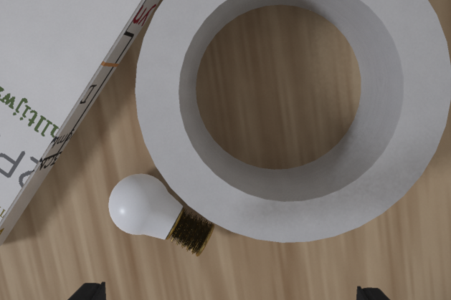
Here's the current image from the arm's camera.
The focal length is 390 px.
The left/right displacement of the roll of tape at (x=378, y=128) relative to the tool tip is two inches to the right.
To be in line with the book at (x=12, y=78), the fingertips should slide four inches to the left.
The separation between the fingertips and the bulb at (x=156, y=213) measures three inches.
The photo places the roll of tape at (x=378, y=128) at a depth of six inches.
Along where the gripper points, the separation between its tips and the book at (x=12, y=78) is three inches.
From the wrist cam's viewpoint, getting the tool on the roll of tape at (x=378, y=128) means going up.
